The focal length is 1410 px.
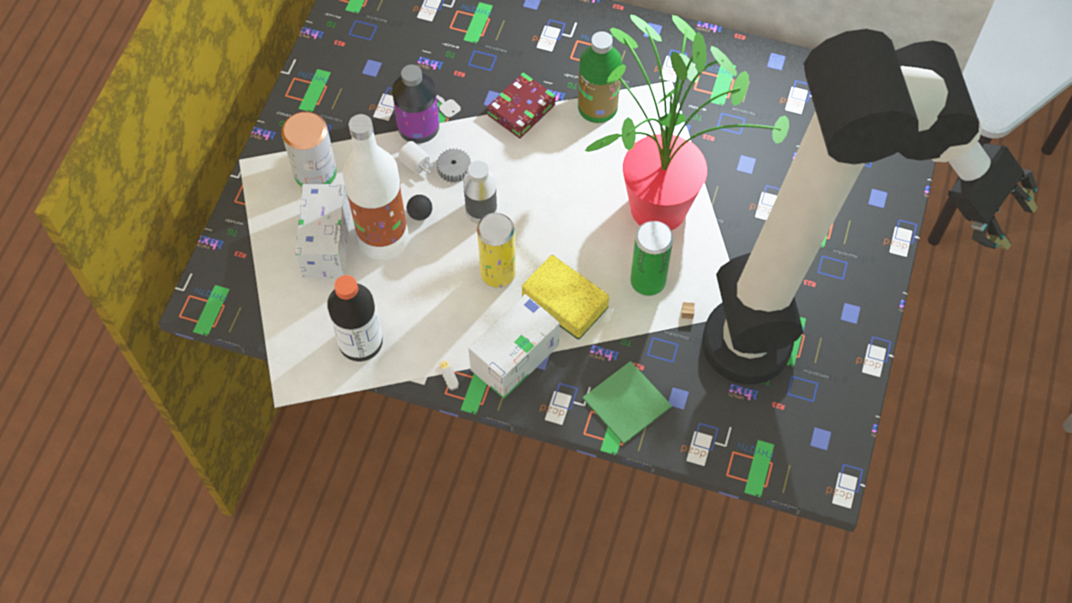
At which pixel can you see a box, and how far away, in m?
(521, 105), 2.185 m

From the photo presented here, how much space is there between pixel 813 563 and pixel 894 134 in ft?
5.010

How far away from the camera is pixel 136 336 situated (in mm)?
2172

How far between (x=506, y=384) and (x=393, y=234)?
11.12 inches

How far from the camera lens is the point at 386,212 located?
6.493 feet

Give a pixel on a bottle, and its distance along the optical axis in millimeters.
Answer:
(479, 191), 2044 millimeters

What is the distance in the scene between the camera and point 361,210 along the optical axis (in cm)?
197.1

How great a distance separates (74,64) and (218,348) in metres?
1.210

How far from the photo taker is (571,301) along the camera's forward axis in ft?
6.616

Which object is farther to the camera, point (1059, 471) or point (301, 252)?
point (1059, 471)

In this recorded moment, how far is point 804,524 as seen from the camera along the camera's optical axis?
285.4 centimetres

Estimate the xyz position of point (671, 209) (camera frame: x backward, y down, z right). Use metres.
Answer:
(-2.025, -0.132, 0.195)

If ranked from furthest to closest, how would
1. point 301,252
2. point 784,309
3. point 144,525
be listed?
point 144,525
point 301,252
point 784,309

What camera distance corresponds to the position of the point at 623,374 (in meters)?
2.000

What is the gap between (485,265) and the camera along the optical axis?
2016 mm

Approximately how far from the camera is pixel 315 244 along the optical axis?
2022 mm

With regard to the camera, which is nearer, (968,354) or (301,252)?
(301,252)

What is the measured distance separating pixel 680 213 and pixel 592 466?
0.986m

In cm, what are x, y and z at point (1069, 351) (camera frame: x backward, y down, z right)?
(-303.0, 10.7, 114.9)
